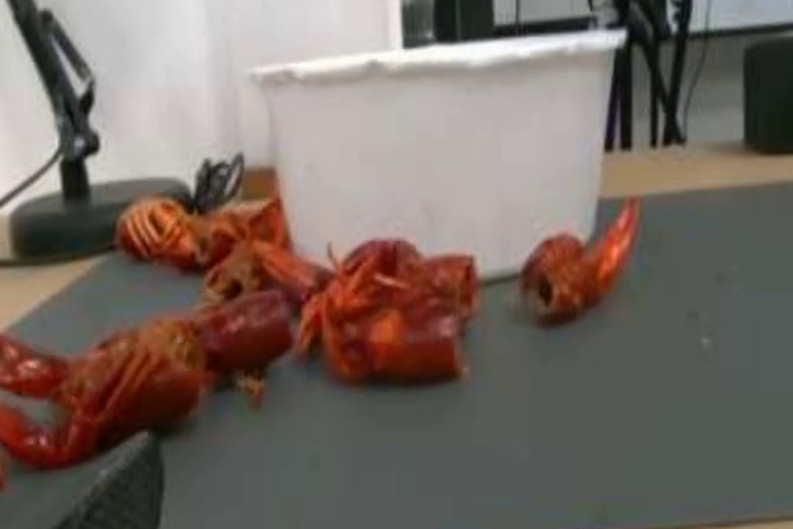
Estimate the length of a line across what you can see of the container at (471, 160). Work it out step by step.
Actual size ≈ 17.6 cm
Opposite edges: (279, 178), (601, 148)
Size in pixels = √((601 - 279)² + (178 - 148)²) = 323 px
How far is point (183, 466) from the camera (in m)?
0.264
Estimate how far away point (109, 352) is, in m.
0.275
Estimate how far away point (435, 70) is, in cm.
36.8
